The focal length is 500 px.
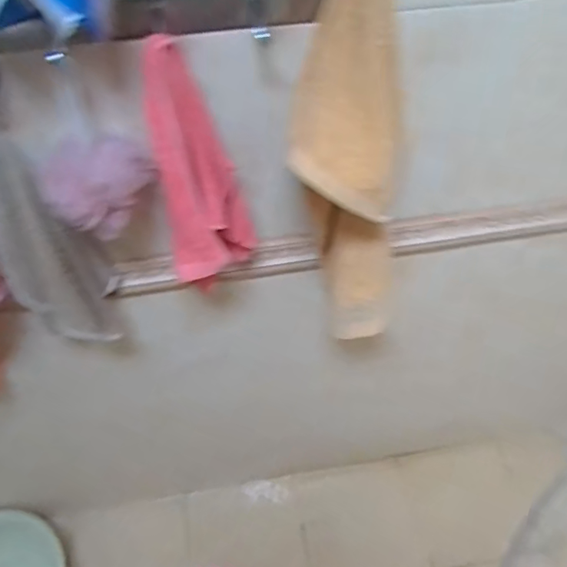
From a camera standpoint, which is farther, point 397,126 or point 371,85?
point 397,126

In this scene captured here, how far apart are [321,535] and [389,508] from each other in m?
0.19

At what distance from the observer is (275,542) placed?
1246mm

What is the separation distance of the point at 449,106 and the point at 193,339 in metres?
0.62

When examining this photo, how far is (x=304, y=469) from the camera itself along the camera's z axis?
4.294 ft

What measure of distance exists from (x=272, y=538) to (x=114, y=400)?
1.782ft

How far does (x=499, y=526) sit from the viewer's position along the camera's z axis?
1254 mm

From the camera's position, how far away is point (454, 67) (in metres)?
0.61

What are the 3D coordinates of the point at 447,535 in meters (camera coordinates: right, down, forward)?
(0.410, 0.629, 1.245)

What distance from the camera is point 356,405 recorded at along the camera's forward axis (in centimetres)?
113.8

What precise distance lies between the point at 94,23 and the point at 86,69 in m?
0.07

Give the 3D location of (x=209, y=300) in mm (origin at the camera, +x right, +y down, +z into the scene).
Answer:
(-124, 28, 832)

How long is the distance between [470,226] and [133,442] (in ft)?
2.94

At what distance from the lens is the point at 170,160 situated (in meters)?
0.52

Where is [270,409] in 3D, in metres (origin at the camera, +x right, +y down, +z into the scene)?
(-0.031, 0.309, 1.217)

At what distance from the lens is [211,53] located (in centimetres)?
54.9

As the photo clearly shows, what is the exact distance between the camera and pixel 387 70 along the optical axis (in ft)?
1.55

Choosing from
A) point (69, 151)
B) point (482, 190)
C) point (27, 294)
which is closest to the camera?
point (69, 151)

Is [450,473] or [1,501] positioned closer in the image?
[1,501]

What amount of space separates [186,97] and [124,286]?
12.63 inches

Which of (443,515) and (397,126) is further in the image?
(443,515)

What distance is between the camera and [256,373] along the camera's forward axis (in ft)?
3.67

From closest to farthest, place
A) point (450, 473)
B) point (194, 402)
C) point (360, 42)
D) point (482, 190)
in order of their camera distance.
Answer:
point (360, 42), point (482, 190), point (194, 402), point (450, 473)
